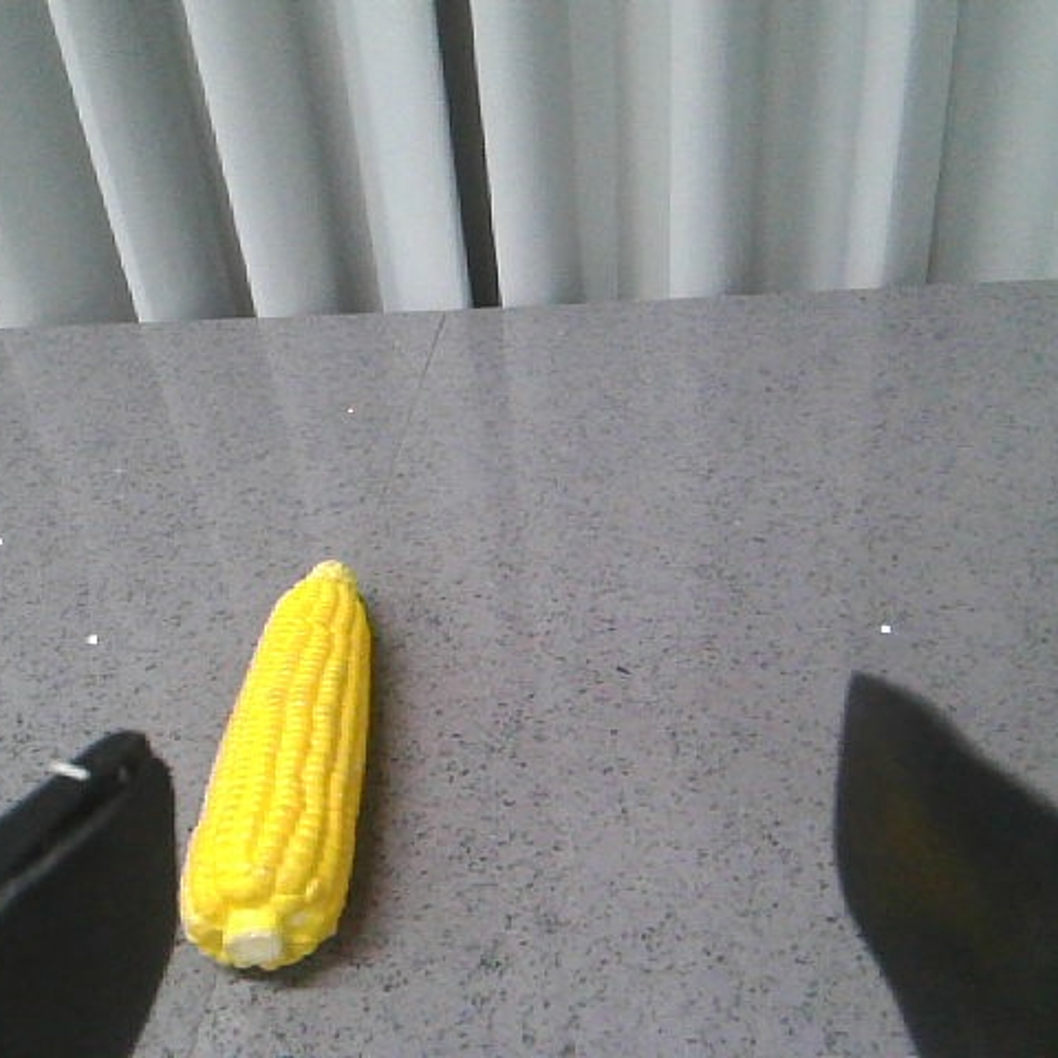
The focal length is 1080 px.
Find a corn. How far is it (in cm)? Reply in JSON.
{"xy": [265, 876], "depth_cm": 31.1}
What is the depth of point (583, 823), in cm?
37.1
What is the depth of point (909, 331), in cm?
65.0
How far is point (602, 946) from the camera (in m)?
0.331
